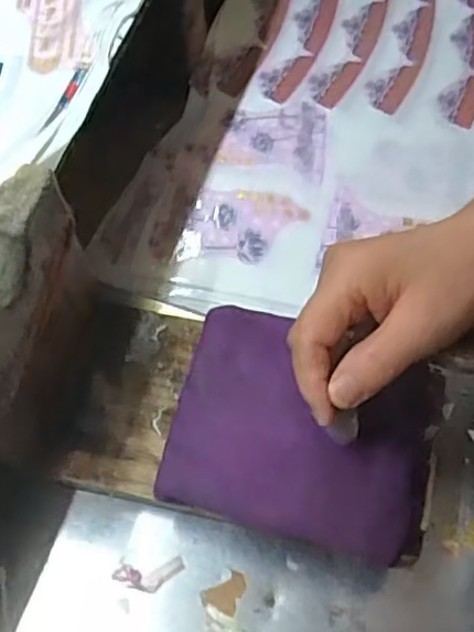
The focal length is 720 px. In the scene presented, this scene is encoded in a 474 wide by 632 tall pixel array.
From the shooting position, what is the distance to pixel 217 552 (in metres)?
0.424

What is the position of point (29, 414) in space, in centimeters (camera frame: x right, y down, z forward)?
(-12.1, 5.7, 43.4)

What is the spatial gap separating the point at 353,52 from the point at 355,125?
0.320 feet

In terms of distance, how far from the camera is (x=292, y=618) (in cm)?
40.9

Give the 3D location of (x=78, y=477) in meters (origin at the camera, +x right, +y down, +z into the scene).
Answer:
(-0.091, 0.092, 0.428)

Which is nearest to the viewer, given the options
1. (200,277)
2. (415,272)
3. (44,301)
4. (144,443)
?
(415,272)

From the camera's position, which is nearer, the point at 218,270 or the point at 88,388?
the point at 88,388

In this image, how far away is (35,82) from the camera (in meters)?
0.421

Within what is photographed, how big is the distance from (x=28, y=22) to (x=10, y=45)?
0.024m

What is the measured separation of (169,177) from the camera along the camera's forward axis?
22.25 inches

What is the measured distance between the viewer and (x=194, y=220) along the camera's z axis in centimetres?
52.9

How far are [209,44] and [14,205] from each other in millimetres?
327

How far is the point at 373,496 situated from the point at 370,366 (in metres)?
0.089

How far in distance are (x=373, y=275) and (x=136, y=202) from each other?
26.4cm

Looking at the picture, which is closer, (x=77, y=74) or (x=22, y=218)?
(x=22, y=218)

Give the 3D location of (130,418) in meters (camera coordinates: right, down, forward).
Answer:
(-0.064, 0.061, 0.444)

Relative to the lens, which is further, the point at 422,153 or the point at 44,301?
the point at 422,153

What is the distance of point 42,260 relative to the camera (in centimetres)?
36.8

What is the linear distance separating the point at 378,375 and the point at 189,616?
7.16 inches

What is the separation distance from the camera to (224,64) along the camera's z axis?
61.2cm

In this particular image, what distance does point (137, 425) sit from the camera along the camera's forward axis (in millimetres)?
442

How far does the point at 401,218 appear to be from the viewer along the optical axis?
53.0 cm

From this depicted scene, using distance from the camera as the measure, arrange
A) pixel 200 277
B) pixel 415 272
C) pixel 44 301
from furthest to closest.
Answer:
pixel 200 277, pixel 44 301, pixel 415 272
